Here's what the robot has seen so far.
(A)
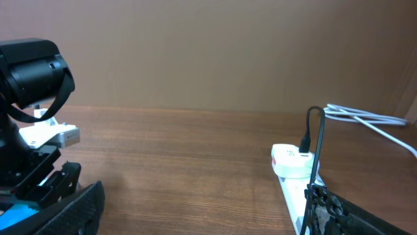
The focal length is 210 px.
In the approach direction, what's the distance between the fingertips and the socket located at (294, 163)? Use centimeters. 20.5 centimeters
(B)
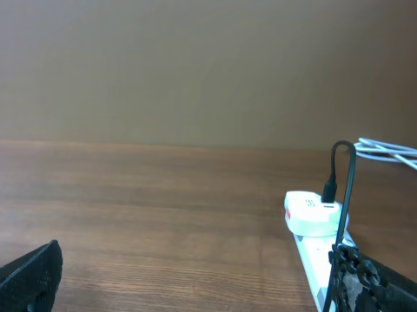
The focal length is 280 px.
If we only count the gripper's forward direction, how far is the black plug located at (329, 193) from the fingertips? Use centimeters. 22.5 centimeters
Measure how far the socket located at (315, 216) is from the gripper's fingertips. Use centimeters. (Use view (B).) 28.2 centimeters
